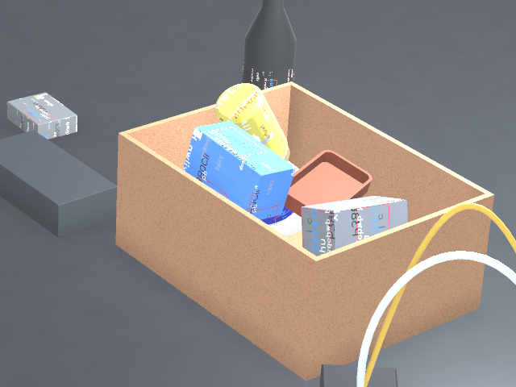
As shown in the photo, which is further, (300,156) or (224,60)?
(224,60)

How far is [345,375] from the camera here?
214.0 cm

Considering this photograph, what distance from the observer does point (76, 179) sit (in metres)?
2.59

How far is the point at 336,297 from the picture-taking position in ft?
7.37

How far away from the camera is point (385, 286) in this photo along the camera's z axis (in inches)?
90.62

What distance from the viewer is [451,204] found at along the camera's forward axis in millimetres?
2425

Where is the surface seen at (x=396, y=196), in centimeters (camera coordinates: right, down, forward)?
(18.6, 0.4, 250.9)

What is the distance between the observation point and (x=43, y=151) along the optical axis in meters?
2.66

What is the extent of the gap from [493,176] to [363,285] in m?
0.57

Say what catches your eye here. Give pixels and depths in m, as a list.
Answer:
- box (239, 168): 2.356 m

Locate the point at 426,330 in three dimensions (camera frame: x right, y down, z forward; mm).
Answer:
(217, 176, 2393)

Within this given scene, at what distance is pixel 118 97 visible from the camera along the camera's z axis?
2.95 m

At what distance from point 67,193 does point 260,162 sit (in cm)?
32.8

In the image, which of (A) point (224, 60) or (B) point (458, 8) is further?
(B) point (458, 8)

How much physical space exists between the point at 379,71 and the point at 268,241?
0.89 metres

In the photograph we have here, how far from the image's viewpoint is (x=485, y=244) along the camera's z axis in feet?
7.88

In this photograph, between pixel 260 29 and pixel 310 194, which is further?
pixel 260 29

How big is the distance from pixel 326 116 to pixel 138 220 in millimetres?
308
